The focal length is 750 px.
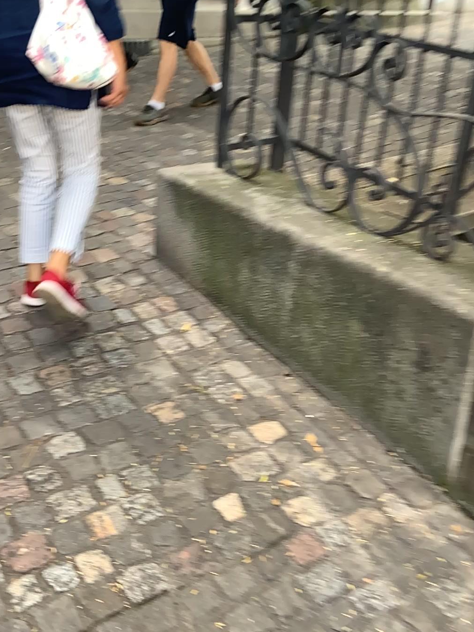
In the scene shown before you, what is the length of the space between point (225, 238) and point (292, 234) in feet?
1.34

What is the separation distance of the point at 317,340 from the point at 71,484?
0.90 m

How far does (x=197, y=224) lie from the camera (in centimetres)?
288

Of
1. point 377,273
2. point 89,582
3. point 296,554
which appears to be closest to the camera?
point 89,582

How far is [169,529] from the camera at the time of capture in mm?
1891

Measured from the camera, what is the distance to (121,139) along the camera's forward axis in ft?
14.6

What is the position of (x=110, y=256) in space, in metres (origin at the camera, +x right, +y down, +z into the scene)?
(-0.53, -0.25, 3.13)

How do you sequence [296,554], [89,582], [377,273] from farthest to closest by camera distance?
1. [377,273]
2. [296,554]
3. [89,582]

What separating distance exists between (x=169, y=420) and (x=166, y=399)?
10 centimetres

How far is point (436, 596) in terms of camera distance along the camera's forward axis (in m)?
1.80

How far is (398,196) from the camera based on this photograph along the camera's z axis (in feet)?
8.45

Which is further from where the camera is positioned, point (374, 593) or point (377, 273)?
point (377, 273)

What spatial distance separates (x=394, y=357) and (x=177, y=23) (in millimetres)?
3299

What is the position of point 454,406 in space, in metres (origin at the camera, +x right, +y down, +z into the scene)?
(0.59, 0.24, 2.03)

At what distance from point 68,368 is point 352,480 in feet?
3.18

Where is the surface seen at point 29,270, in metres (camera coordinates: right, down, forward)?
(-0.71, -0.16, 2.57)

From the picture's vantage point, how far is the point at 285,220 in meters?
2.50

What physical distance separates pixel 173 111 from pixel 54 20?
282 cm

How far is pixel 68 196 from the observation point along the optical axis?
260 cm

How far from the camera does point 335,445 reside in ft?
7.41

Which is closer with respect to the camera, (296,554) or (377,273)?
(296,554)

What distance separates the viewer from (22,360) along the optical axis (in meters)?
2.44
